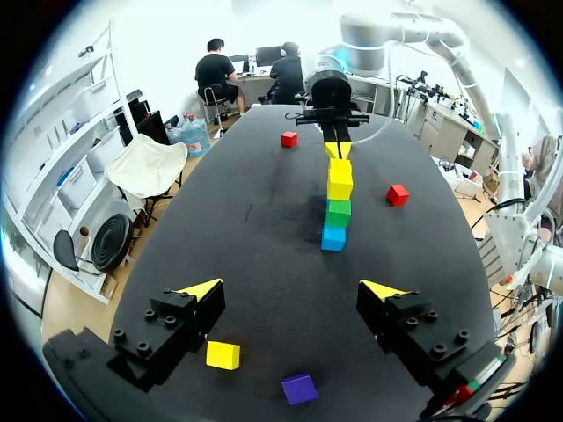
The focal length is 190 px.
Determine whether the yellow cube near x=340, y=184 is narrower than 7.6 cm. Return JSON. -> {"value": true}
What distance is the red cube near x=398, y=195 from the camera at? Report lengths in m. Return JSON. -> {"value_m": 0.301}
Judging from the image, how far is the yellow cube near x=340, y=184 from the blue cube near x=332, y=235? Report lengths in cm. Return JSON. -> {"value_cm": 7.0}
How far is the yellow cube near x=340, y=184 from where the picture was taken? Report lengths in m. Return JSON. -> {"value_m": 0.231}
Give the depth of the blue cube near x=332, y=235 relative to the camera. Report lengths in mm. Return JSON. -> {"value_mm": 248}
